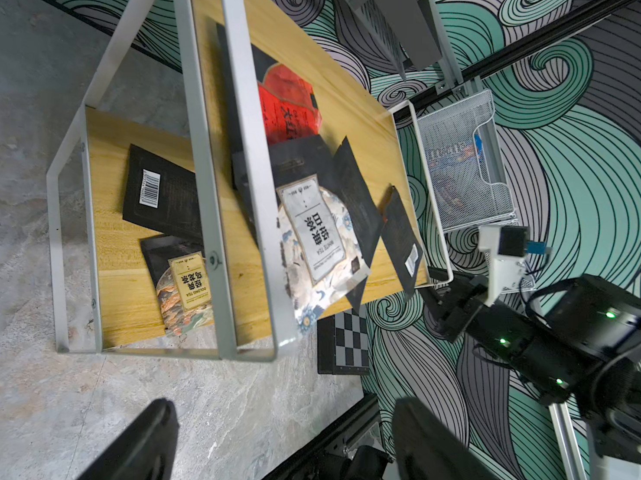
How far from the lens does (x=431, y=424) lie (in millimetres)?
82

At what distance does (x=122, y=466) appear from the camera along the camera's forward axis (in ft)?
0.20

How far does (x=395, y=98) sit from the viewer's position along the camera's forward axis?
0.84m

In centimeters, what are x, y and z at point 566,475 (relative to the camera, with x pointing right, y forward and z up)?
(50.6, 66.2, -46.1)

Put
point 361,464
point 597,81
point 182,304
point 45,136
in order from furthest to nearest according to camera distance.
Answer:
point 597,81 > point 361,464 > point 45,136 > point 182,304

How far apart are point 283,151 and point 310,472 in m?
0.63

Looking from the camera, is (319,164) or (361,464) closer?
(319,164)

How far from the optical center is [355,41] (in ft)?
2.05

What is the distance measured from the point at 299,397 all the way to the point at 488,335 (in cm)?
38.6

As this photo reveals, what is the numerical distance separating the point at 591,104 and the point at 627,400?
60.9 cm

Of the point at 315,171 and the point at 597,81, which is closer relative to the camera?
the point at 315,171

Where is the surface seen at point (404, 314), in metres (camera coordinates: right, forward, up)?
(0.231, 0.859, -0.198)

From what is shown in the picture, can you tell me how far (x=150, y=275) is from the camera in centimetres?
25.2

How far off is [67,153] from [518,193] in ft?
2.83

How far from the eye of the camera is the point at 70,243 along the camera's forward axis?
0.33 m

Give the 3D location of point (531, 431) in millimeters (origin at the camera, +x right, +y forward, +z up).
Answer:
(466, 706, -404)

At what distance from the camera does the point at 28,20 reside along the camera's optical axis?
341mm

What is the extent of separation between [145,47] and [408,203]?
0.52 metres

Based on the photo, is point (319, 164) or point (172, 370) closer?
point (319, 164)

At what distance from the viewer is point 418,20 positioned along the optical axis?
39.7cm

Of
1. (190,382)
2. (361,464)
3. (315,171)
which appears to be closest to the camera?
(315,171)

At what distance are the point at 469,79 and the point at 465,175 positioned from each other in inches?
9.67

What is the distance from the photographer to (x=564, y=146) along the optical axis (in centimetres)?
71.1
